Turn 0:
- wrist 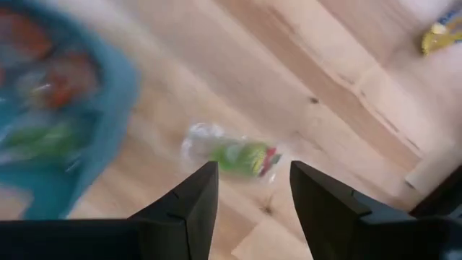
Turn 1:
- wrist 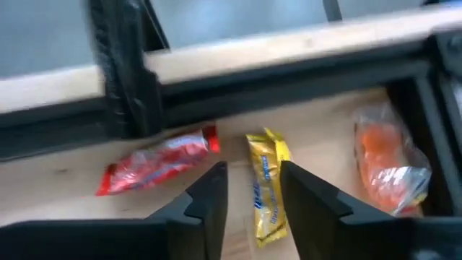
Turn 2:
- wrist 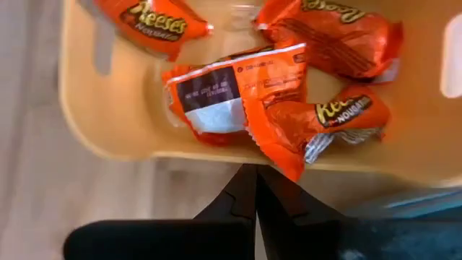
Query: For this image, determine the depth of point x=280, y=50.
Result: It's about 11.3 cm away.
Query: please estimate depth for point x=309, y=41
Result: 12.7 cm or so.
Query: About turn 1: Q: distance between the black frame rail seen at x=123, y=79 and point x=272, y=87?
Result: 7.2 cm or so.
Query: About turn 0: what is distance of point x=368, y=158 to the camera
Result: Depth: 17.6 cm.
